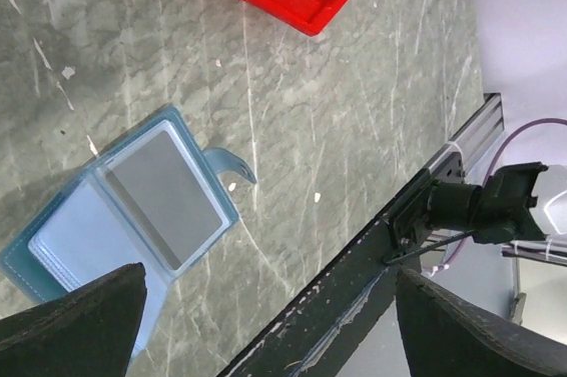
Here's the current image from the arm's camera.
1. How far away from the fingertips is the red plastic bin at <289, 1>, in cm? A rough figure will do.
about 25 centimeters
